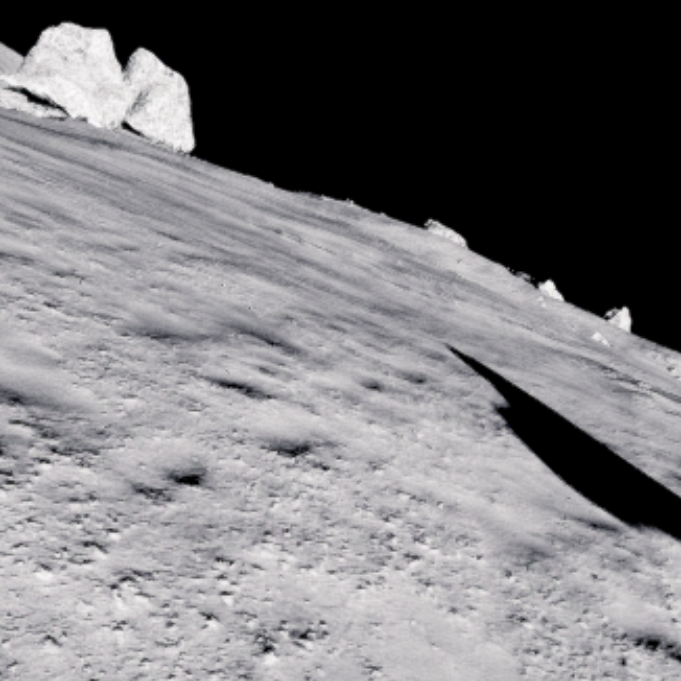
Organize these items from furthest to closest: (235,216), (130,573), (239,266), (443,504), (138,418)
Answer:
1. (235,216)
2. (239,266)
3. (443,504)
4. (138,418)
5. (130,573)

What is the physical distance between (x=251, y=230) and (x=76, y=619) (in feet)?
46.6

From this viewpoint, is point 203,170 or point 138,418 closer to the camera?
point 138,418

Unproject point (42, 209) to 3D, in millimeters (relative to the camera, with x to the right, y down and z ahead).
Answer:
(-4408, -1915, 9518)

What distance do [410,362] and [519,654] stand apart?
6420 mm

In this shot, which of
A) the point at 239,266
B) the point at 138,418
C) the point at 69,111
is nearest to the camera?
the point at 138,418

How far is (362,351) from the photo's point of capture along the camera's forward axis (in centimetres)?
986

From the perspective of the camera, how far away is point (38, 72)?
39.0 meters

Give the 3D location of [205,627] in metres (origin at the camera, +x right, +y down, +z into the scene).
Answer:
(-0.71, 1.50, 3.32)

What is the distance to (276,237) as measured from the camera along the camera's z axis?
57.1 ft

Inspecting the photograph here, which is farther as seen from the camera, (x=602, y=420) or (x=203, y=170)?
(x=203, y=170)

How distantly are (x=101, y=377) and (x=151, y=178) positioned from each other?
535 inches

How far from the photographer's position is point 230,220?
16730mm

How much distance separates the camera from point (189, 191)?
18630 mm

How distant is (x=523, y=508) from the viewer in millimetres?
6879

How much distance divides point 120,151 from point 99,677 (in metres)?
25.3

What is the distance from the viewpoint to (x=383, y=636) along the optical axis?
3930 mm

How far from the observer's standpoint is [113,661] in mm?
2862

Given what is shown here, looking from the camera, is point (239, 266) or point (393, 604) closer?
point (393, 604)

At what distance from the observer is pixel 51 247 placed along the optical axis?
26.5ft

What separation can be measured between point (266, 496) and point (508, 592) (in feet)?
6.51

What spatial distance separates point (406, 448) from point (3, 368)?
402cm

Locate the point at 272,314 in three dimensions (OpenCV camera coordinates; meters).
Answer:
(-1.03, -0.36, 9.66)
